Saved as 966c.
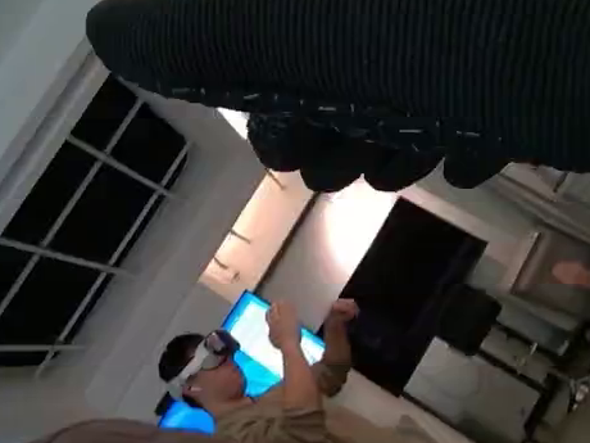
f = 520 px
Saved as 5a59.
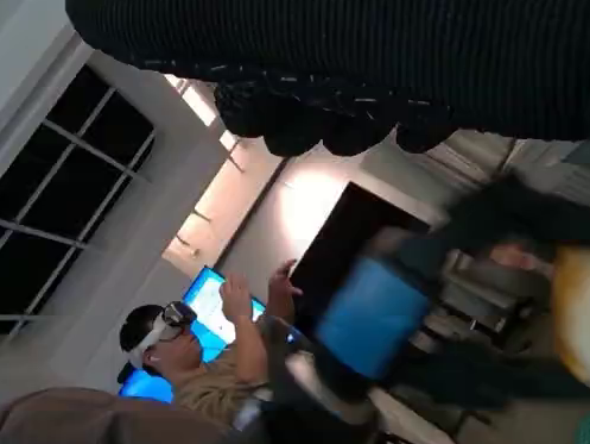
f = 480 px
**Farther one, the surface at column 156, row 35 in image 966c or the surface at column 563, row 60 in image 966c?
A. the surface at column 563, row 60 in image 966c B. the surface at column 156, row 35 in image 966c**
B. the surface at column 156, row 35 in image 966c

